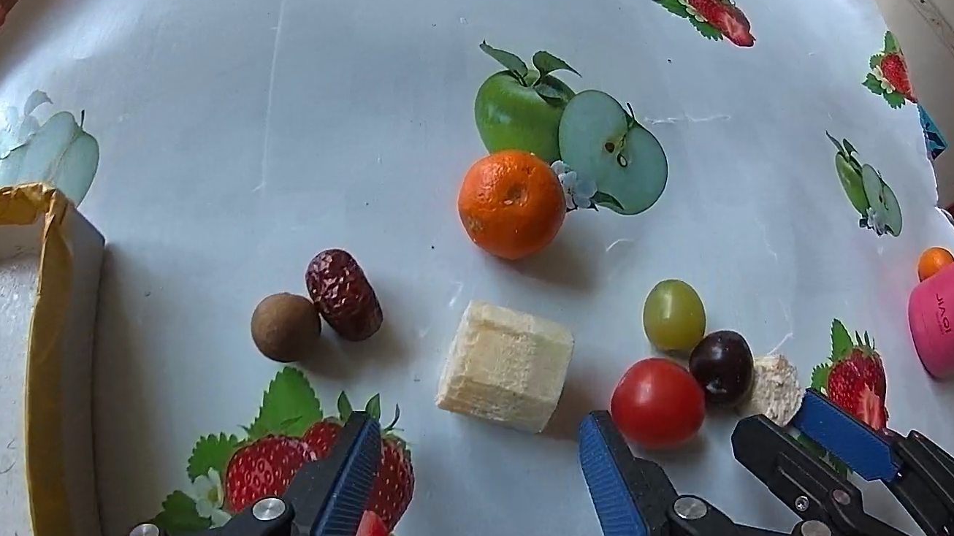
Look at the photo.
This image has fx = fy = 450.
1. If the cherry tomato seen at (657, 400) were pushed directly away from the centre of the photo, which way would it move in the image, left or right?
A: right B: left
A
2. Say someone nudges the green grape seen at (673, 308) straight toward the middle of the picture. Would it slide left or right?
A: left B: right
A
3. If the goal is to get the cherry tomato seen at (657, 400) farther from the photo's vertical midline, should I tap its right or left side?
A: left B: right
A
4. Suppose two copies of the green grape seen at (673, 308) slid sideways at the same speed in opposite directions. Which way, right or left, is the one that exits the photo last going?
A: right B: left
B
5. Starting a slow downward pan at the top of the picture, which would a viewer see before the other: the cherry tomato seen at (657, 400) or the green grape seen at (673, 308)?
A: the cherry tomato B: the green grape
B
